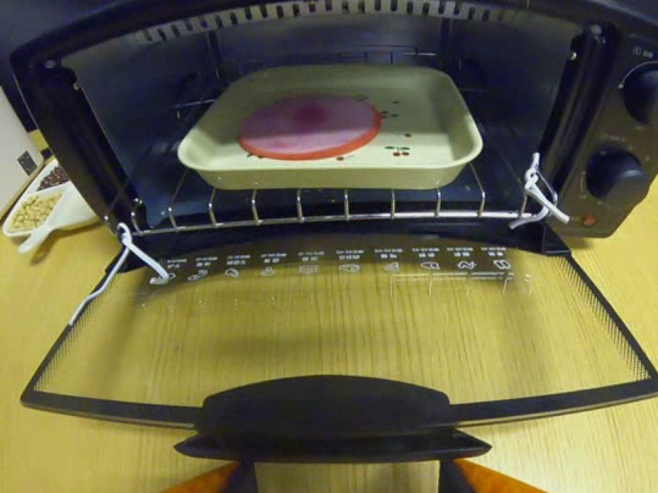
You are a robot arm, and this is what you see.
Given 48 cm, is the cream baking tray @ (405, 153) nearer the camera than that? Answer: yep
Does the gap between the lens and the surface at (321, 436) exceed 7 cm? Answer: yep
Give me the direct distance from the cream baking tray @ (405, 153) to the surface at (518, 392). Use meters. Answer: ~0.153 m
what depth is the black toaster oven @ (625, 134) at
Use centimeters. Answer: ~16.9 cm
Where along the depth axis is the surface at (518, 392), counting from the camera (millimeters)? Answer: ~179 mm
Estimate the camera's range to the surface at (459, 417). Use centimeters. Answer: ~14.2 cm
